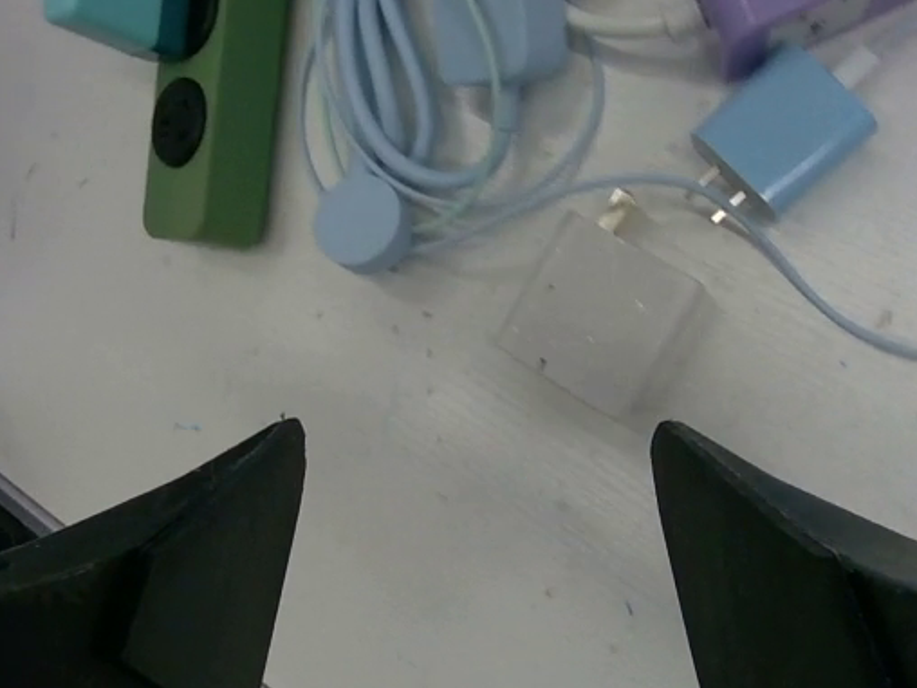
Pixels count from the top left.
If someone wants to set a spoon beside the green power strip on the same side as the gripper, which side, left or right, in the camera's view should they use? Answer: Right
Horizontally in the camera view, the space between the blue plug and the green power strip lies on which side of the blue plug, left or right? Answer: Left
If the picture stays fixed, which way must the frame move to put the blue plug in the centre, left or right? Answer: Right
